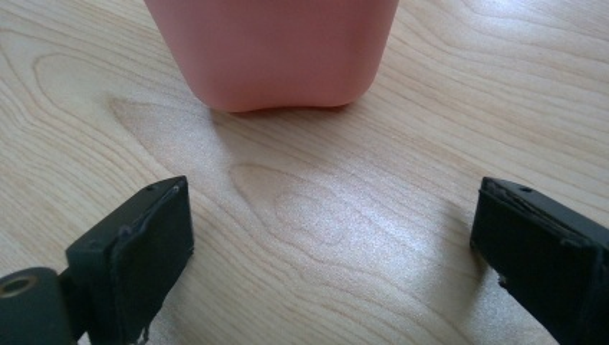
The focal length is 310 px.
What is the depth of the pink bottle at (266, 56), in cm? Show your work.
Physical size ≈ 6.1 cm
Edge pixels: (174, 56), (381, 56)
Apparent size = 381 − 174 = 207 px
Distance from the camera = focal length × physical size / apparent size = 310 × 6.1 / 207 = 9.1 cm
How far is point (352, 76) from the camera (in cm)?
9.7
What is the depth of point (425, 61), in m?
0.128
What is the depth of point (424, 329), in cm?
9.0
